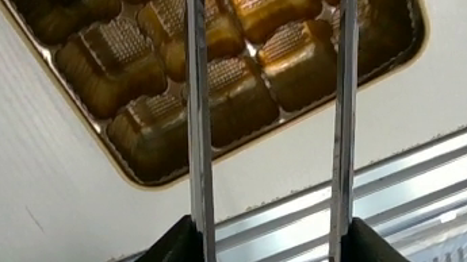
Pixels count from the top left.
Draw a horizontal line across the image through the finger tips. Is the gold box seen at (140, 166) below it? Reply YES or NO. NO
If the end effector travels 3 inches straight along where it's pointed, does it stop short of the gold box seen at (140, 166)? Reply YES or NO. YES
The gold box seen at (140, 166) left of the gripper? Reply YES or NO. YES
